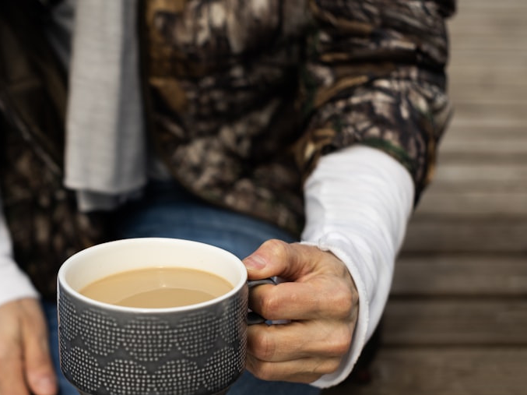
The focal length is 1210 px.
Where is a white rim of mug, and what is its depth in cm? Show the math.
Pixel: (152, 310)
Opposite edges: (57, 276), (247, 277)
Apparent size = sqrt((247 - 57)^2 + (277 - 276)^2) = 190 px
Real size: about 9.8 cm
Distance = focal length * real size / apparent size = 1210 * 9.8 / 190 = 62.4 cm
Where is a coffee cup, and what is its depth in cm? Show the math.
Pixel: (153, 326)
Opposite edges: (60, 331), (262, 320)
Apparent size = sqrt((262 - 60)^2 + (331 - 320)^2) = 202 px
Real size: about 10.5 cm
Distance = focal length * real size / apparent size = 1210 * 10.5 / 202 = 62.9 cm
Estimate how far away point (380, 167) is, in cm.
79.4
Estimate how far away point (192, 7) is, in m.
0.872
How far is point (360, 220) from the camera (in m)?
0.750
